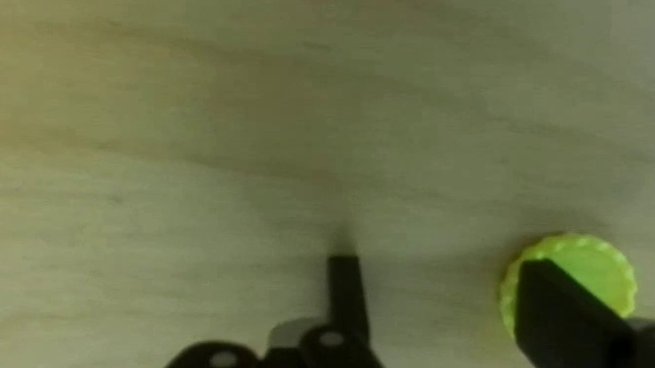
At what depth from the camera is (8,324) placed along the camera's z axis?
159 mm

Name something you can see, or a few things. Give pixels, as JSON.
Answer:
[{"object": "yellow disc", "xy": [598, 274]}]

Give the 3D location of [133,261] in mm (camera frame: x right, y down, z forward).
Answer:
(-42, 17, 157)

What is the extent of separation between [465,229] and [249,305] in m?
0.05

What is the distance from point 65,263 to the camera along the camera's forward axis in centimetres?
15.6

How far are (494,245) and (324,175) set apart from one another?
4.3 cm

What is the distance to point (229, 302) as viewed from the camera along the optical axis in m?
0.16

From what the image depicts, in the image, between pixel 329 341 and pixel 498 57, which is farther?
pixel 498 57

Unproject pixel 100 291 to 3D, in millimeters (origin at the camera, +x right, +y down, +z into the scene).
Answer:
(-50, 24, 159)

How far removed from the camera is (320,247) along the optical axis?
0.16 m

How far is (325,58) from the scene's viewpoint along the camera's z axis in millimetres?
147

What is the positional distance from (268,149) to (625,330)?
0.08m

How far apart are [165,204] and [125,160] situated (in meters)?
0.01

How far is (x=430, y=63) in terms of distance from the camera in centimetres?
15.0

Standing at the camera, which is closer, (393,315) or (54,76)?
(54,76)

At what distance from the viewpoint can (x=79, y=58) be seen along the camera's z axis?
0.465 ft

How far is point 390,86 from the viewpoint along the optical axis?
0.493 ft

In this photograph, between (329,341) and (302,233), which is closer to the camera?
(329,341)
